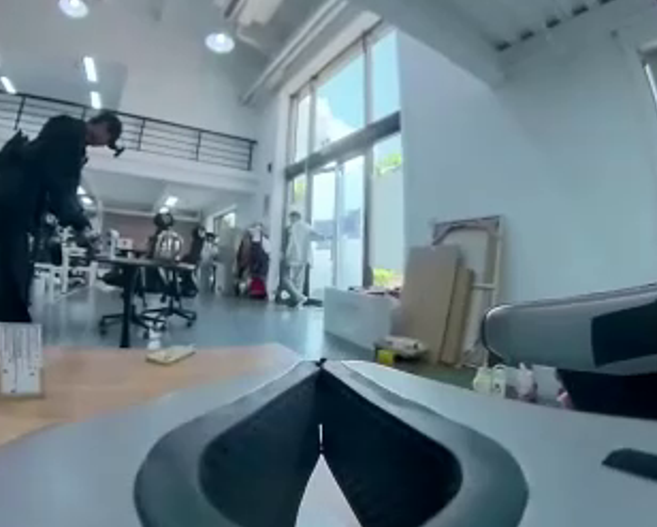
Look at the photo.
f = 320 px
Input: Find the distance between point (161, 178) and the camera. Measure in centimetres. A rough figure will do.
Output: 559 cm
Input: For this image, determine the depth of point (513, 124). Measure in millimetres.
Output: 2374 mm
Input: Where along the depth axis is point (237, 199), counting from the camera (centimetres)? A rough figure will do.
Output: 628 cm
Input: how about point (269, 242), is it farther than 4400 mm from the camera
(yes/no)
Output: yes
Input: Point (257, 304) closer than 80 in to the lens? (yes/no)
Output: no
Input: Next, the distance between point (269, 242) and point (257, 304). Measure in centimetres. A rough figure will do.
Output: 125 cm
